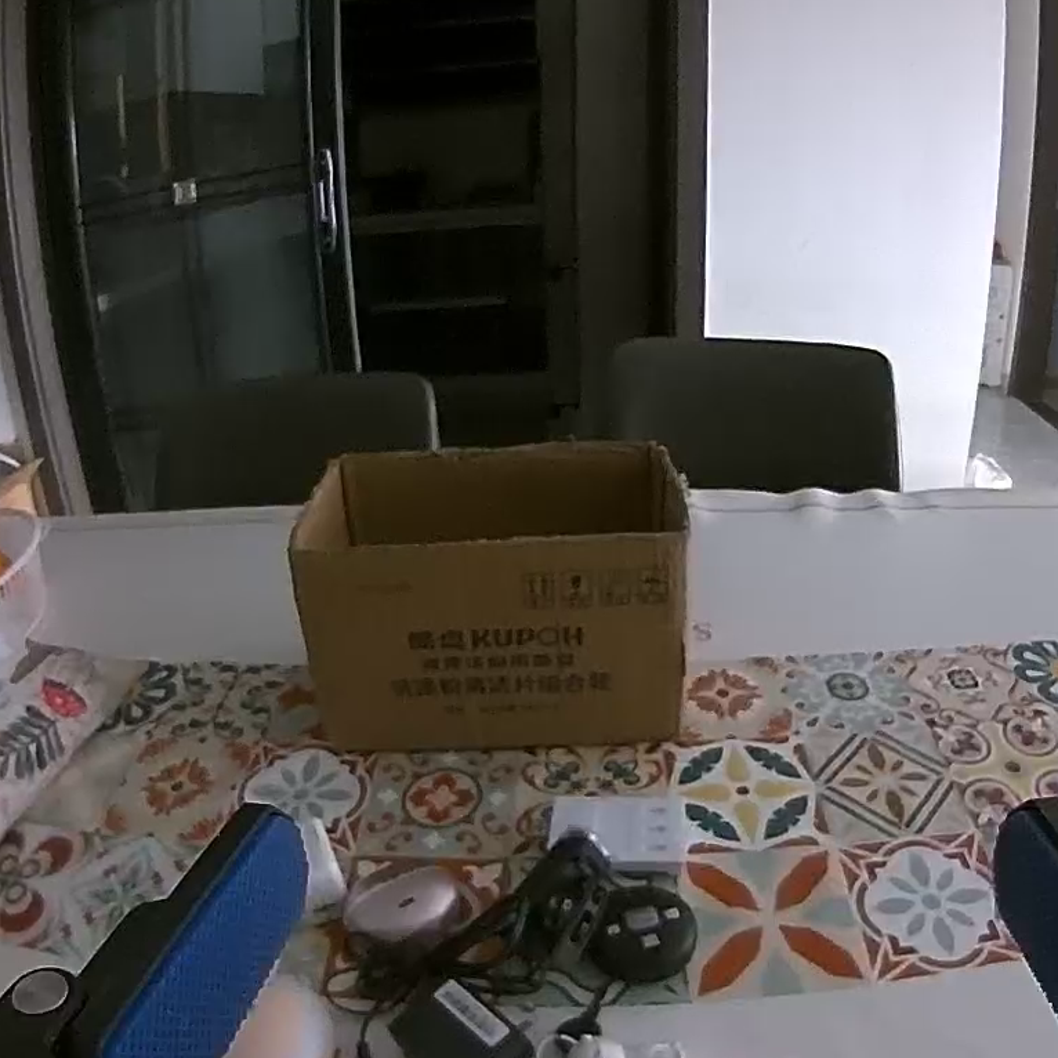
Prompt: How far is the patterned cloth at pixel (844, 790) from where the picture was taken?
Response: approx. 50.6 centimeters

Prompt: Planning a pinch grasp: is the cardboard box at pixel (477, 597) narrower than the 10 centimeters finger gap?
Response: no

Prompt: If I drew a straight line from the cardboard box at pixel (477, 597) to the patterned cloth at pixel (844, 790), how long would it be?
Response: approx. 25.1 centimeters

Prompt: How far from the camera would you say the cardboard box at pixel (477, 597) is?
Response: approx. 47.8 centimeters

